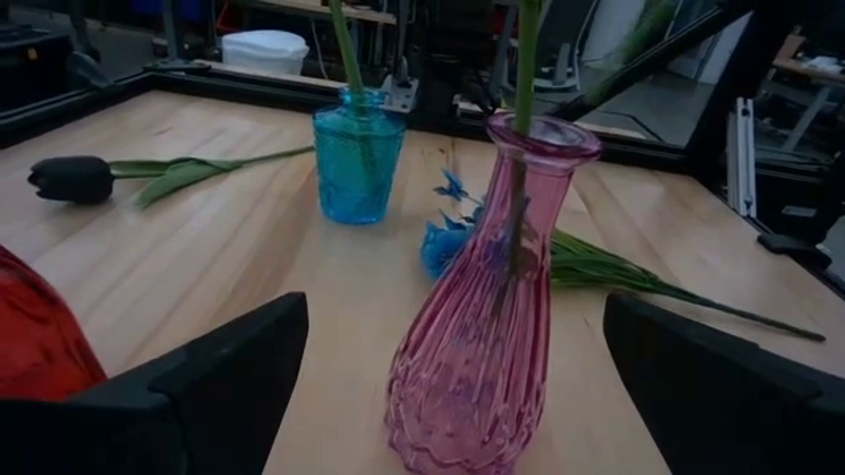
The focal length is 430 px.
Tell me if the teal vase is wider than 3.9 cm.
yes
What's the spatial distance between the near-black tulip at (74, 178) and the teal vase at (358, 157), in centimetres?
~19.7 cm
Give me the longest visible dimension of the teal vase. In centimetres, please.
~10.6 cm
